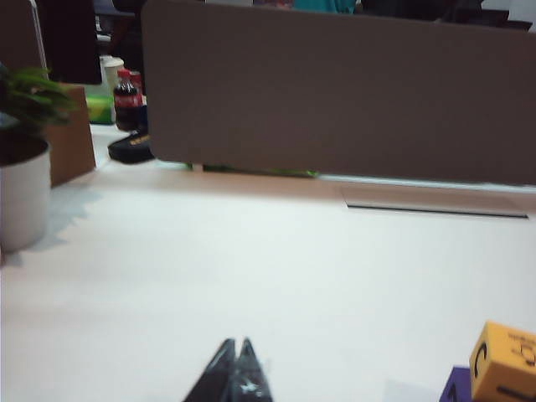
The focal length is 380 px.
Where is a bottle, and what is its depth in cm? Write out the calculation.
Position in the image: (127, 100)
Edge pixels: (114, 100), (140, 100)
Size in pixels = 140 - 114 = 26 px
Real size: about 6.8 cm
Distance from the camera = focal length * real size / size in pixels = 380 * 6.8 / 26 = 99.4 cm
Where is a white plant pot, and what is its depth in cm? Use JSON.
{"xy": [25, 190], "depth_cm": 50.8}
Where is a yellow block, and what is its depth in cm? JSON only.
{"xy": [503, 356], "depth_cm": 30.4}
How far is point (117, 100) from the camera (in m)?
1.038
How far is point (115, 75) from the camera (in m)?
1.141
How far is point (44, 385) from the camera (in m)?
0.358
